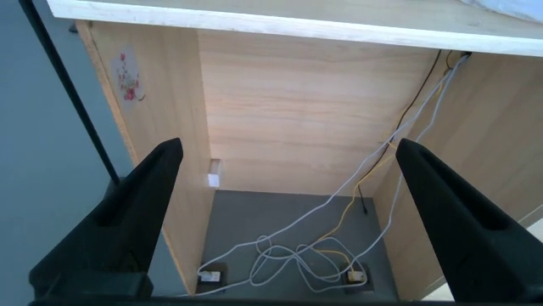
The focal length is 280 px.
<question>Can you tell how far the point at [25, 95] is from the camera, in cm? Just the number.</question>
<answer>48.3</answer>
